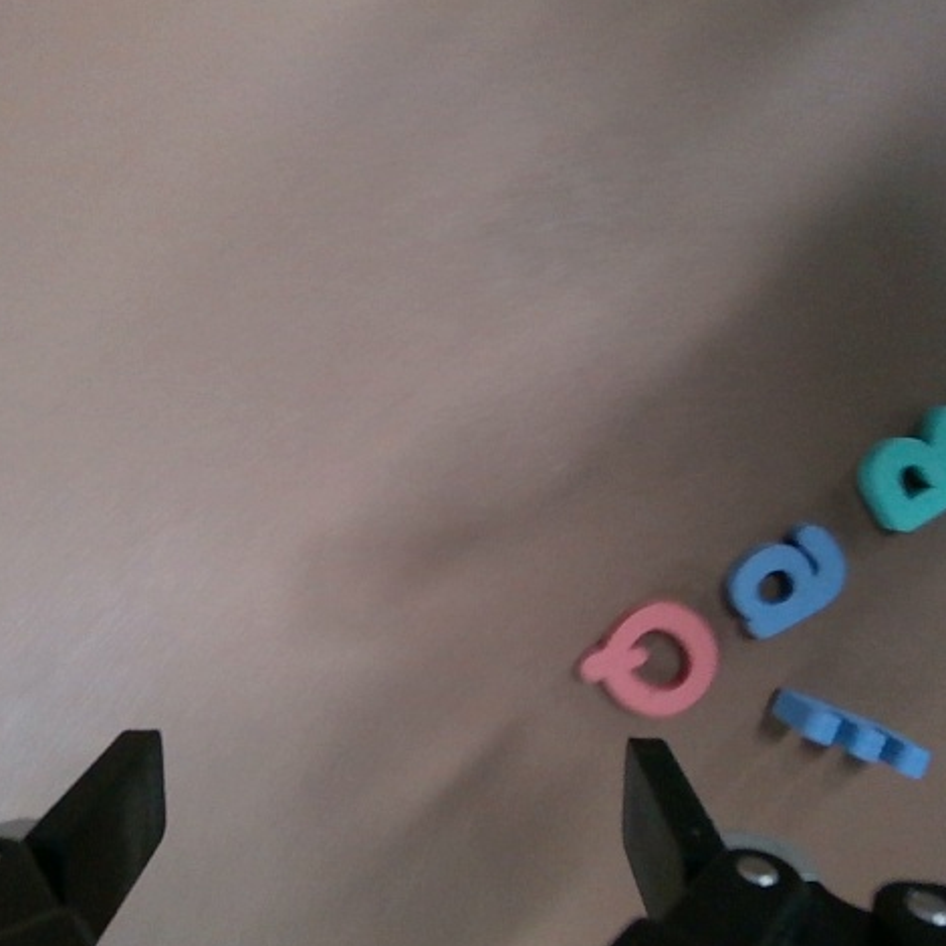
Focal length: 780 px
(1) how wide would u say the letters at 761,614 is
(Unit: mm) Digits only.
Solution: 24
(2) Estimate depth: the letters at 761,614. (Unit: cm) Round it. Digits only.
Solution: 22
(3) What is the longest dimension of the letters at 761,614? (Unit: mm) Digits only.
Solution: 35
